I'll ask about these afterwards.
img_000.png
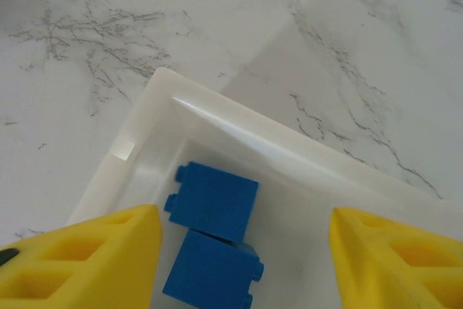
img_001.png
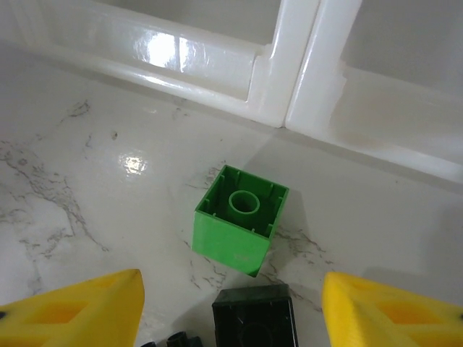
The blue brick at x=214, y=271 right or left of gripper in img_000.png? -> left
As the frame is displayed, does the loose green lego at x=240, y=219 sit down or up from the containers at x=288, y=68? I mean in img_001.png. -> down
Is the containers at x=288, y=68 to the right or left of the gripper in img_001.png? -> right
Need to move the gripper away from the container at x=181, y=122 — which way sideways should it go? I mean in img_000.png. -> right
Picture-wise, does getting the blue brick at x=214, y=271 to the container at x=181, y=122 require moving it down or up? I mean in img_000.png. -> up
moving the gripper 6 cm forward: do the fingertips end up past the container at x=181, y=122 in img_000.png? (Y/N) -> Y
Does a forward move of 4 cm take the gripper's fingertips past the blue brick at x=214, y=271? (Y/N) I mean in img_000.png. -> Y
